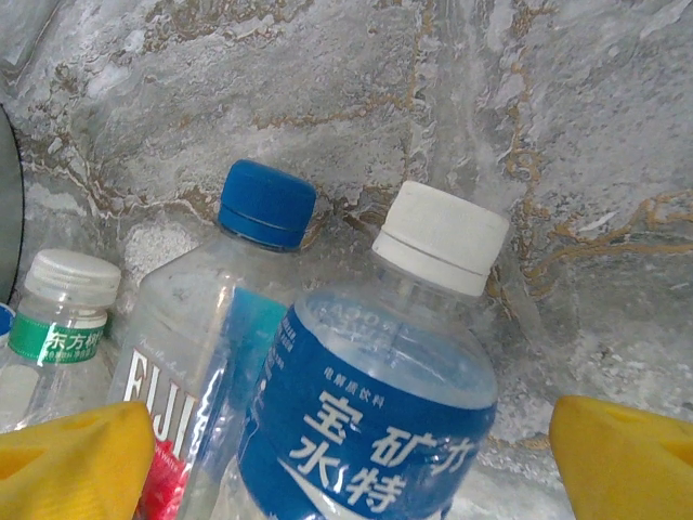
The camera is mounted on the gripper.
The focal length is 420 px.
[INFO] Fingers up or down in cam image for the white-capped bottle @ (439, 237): Up
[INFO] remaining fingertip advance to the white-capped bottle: 2.2 cm
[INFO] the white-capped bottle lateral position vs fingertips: 2.0 cm to the right
